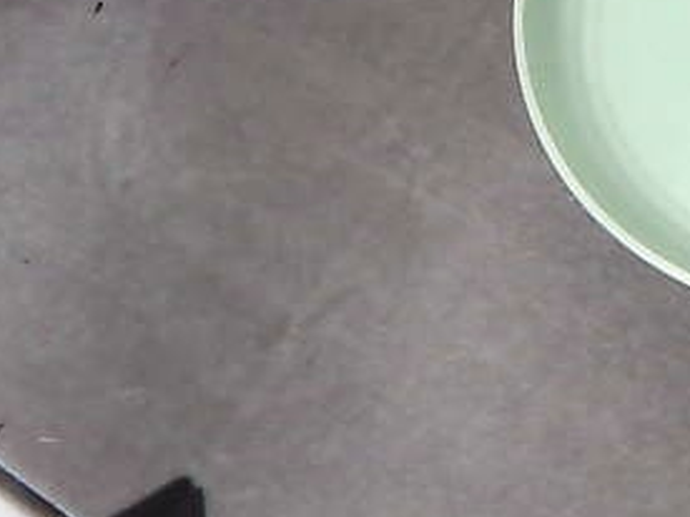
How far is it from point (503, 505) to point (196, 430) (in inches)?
4.12

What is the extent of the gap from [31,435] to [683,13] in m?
0.254

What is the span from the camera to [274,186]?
1.271 feet

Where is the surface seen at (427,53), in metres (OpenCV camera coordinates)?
(0.027, -0.069, 0.378)

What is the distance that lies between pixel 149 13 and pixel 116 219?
0.079 meters

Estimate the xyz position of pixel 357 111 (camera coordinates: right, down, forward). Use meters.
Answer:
(0.004, -0.049, 0.382)

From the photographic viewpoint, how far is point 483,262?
350 mm

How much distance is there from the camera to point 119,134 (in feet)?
1.374

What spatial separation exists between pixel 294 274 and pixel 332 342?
2.7cm

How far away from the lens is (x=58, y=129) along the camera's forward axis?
16.93 inches

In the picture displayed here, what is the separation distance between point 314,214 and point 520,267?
2.91 inches

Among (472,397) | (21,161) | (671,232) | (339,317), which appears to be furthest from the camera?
(21,161)

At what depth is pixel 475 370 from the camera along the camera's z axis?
1.118ft

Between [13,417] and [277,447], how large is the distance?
0.321 ft

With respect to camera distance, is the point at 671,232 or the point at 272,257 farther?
the point at 272,257

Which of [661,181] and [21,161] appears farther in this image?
[21,161]

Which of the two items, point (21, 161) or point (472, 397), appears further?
point (21, 161)

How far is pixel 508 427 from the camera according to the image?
0.332 m

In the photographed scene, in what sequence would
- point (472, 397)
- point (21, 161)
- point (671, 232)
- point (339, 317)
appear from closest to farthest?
point (671, 232)
point (472, 397)
point (339, 317)
point (21, 161)

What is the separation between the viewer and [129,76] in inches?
16.70

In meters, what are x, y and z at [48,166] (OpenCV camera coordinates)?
(-0.104, -0.033, 0.427)

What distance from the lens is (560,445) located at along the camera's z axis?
32.4cm

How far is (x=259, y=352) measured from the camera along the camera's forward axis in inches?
14.66
